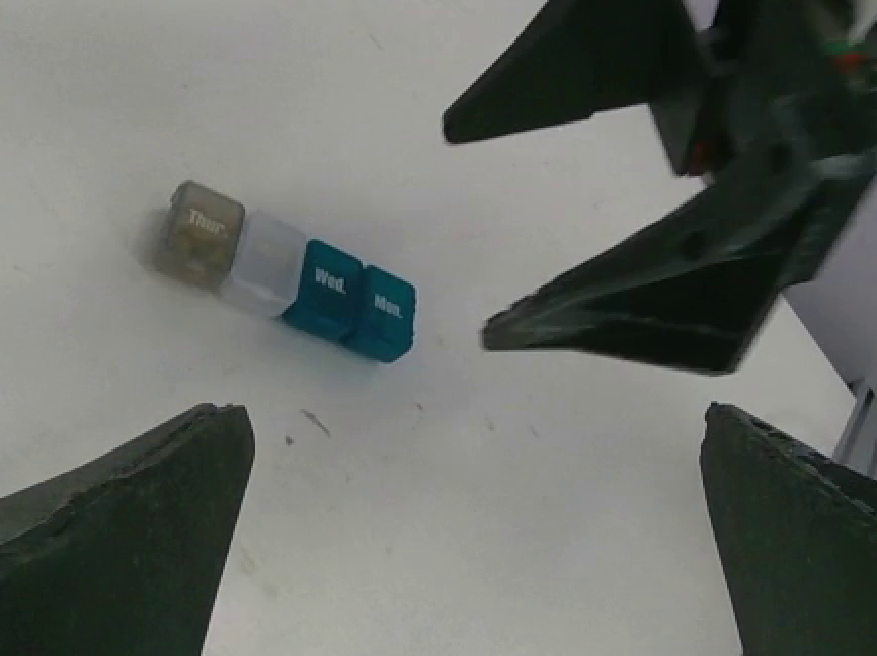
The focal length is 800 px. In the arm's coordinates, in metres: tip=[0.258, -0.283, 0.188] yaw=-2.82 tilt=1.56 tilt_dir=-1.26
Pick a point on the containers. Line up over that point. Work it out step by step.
Containers: pixel (290, 270)
Going straight down, the gripper lands at: (153, 637)
Gap right in the picture ≈ 0.011 m
Gap up in the picture ≈ 0.146 m
Picture right, in the arm's axes = (cos(yaw), sin(yaw)) = (cos(-2.82), sin(-2.82)) = (-0.949, -0.316)
Picture up, in the arm's axes = (-sin(yaw), cos(yaw)) = (0.316, -0.949)
Move = gap right * picture right + gap up * picture up = 0.011 * (-0.949, -0.316) + 0.146 * (0.316, -0.949) = (0.036, -0.142) m
Goal = tip + move = (0.258, -0.283) + (0.036, -0.142) = (0.294, -0.425) m
Distance to move = sqrt(0.036^2 + (-0.142)^2) = 0.146 m
Lined up before moving (within 0.02 m)? 0.146 >= 0.02, so no
